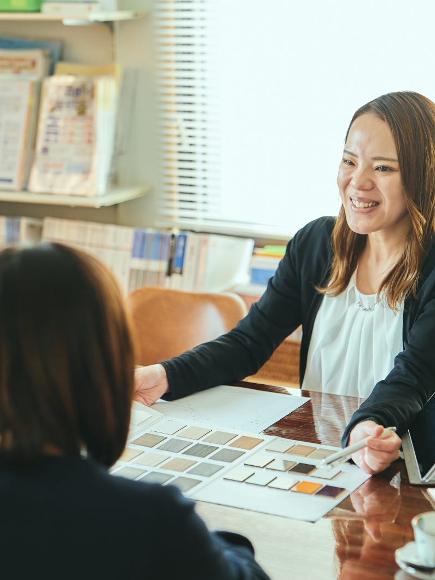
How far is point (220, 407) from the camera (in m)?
1.909
